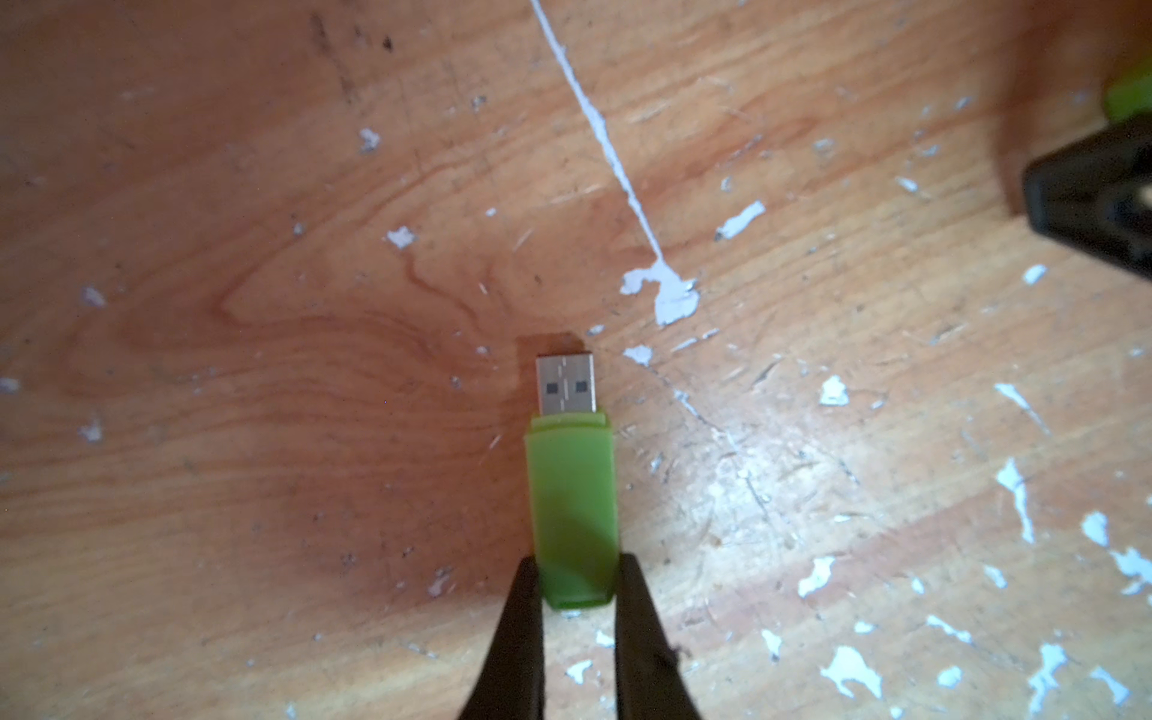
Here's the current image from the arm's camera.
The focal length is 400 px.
breadth of the green usb drive at [570, 431] ... 0.02 metres
the green usb drive at [570, 431] distance from viewpoint ... 0.08 metres
the green usb drive at [570, 431] length estimate ... 0.05 metres
